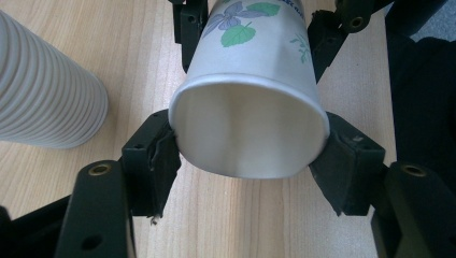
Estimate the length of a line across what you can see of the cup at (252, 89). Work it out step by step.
Real size ≈ 4.4 cm
Edges: (179, 89), (315, 89)
Size in pixels = 315 - 179 = 136 px
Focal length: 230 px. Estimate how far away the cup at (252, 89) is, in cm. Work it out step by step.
Depth = focal length · real size / size in pixels = 230 · 4.4 / 136 = 7.4 cm
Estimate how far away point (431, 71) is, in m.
0.257
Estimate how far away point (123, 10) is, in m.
0.223
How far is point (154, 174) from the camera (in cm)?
7.7
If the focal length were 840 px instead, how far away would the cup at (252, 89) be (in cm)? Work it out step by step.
Depth = focal length · real size / size in pixels = 840 · 4.4 / 136 = 27.2 cm
